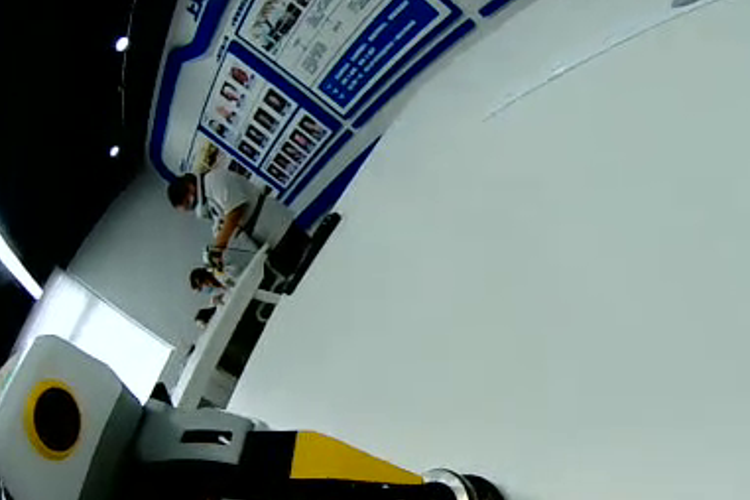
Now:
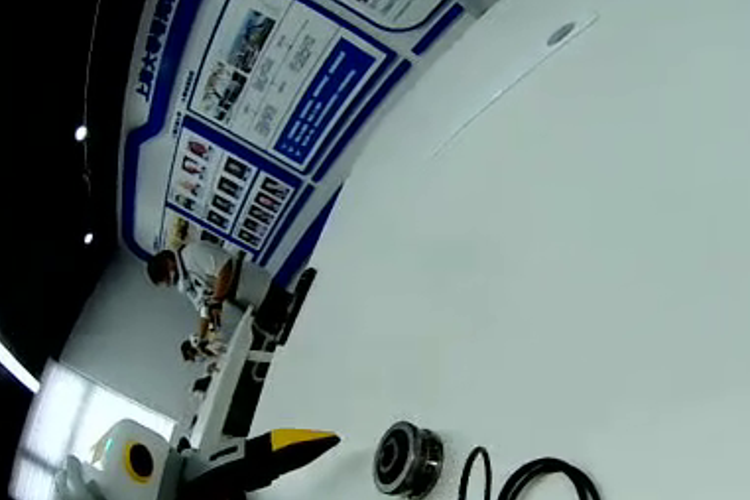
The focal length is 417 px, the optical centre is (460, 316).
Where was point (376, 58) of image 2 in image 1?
[440, 12]
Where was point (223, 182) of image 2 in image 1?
[260, 113]
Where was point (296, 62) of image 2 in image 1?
[356, 2]
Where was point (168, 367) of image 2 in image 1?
[174, 291]
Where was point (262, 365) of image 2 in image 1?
[268, 306]
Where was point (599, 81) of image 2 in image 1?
out of view
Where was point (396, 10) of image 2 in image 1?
out of view
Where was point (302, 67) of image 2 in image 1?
[361, 9]
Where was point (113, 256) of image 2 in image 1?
[137, 171]
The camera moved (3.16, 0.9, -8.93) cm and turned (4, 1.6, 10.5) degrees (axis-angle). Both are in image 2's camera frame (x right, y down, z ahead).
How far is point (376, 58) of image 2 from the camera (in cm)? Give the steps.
In image 1: (440, 12)
Lens distortion: too large to triangulate
Depth by eye ≈ 193.7 cm
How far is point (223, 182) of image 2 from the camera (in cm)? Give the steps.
In image 1: (260, 113)
Lens distortion: too large to triangulate
Depth by eye ≈ 278.7 cm
